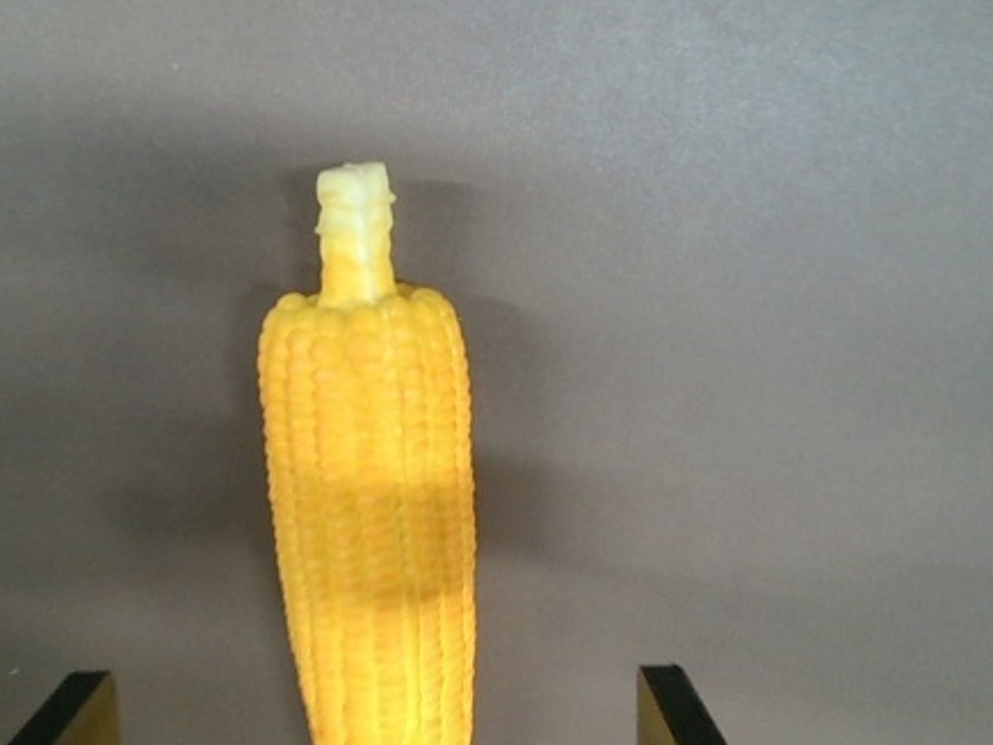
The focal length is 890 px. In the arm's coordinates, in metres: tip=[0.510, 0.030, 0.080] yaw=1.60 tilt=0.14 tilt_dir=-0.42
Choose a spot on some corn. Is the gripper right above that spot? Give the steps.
Corn: pixel (368, 517)
Where the gripper would land: (400, 580)
Gap right in the picture: about -0.007 m
Gap up in the picture: about 0.015 m
Picture right, in the arm's axes = (cos(yaw), sin(yaw)) = (cos(1.60), sin(1.60)) = (-0.029, 1.000)
Picture up, in the arm's axes = (-sin(yaw), cos(yaw)) = (-1.000, -0.029)
Move = gap right * picture right + gap up * picture up = -0.007 * (-0.029, 1.000) + 0.015 * (-1.000, -0.029) = (-0.015, -0.007) m
New position = tip + move = (0.510, 0.030) + (-0.015, -0.007) = (0.495, 0.023) m
Length of the move = sqrt((-0.015)^2 + (-0.007)^2) = 0.017 m
Lined up (within 0.02 m)? 0.017 < 0.02, so yes
